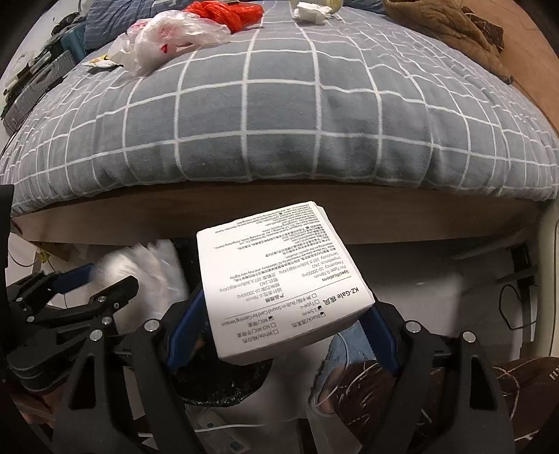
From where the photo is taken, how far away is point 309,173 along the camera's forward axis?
156mm

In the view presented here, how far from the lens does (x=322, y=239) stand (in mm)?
105

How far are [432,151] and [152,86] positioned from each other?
228 millimetres

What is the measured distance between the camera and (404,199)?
21.4 cm

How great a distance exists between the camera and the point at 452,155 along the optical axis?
0.134 meters

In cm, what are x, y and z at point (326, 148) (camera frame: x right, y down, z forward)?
(2.9, -5.4, 13.9)

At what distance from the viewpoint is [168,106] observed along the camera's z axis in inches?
4.70

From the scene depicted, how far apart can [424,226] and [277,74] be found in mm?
298

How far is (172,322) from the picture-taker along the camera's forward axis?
0.236ft

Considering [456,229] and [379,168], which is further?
[456,229]

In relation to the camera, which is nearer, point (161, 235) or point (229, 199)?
point (229, 199)

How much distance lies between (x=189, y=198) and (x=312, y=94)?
0.156 m

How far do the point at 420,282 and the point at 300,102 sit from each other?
65.0 centimetres

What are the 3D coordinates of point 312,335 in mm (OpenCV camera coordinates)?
(12, 46, 83)

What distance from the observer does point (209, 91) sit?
118 millimetres

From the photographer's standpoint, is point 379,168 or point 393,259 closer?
point 379,168

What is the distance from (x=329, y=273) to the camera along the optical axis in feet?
0.302

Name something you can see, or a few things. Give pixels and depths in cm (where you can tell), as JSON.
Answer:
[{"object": "white box", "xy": [279, 279], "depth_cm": 9.1}, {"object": "plastic bag", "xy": [174, 38]}, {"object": "bed", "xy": [314, 122], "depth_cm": 13.0}]
